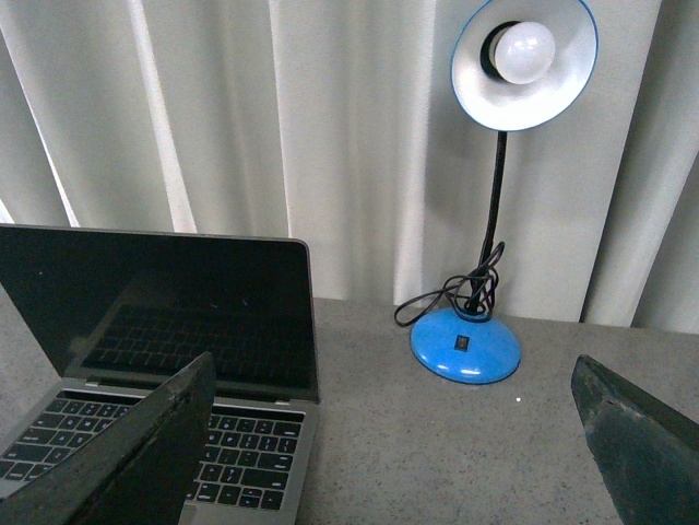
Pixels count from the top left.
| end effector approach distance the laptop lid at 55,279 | 0.270 metres |
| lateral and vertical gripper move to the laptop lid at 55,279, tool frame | 0.288 metres left; 0.144 metres down |
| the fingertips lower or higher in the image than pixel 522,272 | lower |
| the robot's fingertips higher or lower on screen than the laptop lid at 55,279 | lower |
